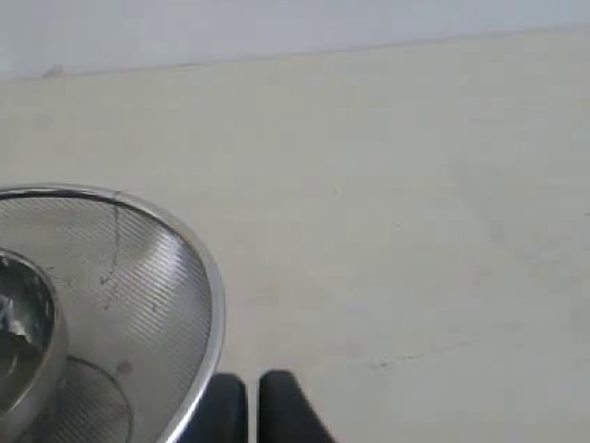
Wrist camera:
Q: distance between the spot at (110,66) and the spot at (554,311) (metres)? A rough figure will do.
0.52 m.
What's the depth to the spot at (374,386) (metres)? A rough figure will do.
0.36 m.
Could you check which is nearer to the camera, the spot at (275,257) or the spot at (391,77)?
The spot at (275,257).
If I drew a straight line from the spot at (391,77) to the spot at (275,257), how long would it be (metres)? A rough figure will do.
0.29 m.
Would you say the spot at (554,311) or the spot at (110,66) is farther from the camera?
The spot at (110,66).
